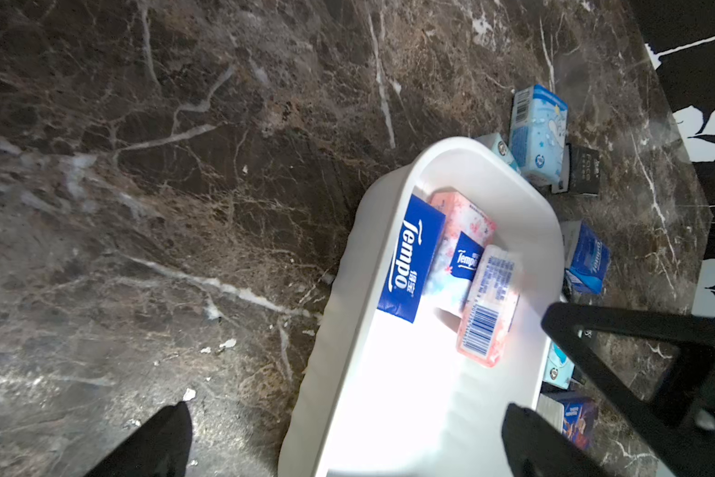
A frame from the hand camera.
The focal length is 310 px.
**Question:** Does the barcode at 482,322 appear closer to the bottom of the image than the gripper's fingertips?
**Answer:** no

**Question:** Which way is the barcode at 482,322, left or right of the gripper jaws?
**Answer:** right

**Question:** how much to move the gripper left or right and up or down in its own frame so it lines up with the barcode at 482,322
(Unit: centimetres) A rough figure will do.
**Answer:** right: 9 / down: 5

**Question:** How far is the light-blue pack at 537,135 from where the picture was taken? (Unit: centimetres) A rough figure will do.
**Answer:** 27

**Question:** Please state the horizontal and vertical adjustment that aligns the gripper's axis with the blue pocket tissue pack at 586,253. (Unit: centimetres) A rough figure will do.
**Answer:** right: 24 / down: 6

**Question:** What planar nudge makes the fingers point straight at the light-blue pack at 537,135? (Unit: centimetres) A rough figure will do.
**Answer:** right: 16 / up: 5

